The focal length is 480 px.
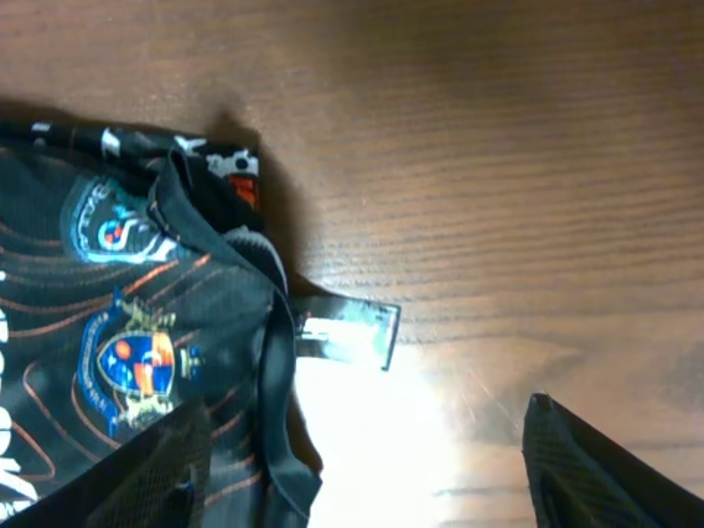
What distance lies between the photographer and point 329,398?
0.214 meters

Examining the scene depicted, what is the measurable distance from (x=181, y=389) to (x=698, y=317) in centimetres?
22.4

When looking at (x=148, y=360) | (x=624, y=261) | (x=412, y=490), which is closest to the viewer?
(x=148, y=360)

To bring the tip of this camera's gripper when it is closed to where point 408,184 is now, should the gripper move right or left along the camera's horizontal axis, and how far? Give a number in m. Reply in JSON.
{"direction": "right", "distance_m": 0.021}

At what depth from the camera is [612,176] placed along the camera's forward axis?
0.643 ft

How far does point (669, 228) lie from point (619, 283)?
32mm

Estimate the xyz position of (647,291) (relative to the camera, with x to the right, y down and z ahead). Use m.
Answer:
(0.132, 0.012, 0.208)

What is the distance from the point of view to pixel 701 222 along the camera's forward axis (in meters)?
0.201

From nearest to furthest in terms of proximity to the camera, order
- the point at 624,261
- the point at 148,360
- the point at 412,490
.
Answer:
the point at 148,360 → the point at 624,261 → the point at 412,490

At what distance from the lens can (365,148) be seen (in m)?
0.190

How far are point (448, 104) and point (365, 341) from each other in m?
0.104

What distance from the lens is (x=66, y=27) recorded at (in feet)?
0.582

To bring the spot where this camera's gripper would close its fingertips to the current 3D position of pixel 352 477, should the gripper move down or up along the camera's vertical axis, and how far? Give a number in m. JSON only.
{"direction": "down", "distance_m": 0.066}

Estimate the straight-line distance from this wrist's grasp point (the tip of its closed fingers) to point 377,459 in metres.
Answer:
0.139

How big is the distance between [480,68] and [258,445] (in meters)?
0.177

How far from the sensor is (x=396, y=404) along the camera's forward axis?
0.708 feet

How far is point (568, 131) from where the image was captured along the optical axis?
0.191m

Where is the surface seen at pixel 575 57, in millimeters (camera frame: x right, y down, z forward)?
(89, -82, 184)

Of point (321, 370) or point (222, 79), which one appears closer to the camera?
point (222, 79)

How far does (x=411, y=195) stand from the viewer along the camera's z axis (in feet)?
0.641

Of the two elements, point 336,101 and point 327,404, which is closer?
point 336,101

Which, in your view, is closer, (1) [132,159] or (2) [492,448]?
(1) [132,159]

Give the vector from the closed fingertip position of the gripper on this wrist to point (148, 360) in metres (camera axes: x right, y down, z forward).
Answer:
(-0.076, 0.001, 0.080)

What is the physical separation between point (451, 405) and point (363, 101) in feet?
0.453

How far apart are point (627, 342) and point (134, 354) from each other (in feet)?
0.682

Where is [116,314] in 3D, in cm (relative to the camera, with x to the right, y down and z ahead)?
(-8.5, 1.8, 17.4)

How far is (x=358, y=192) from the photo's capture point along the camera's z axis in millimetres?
194
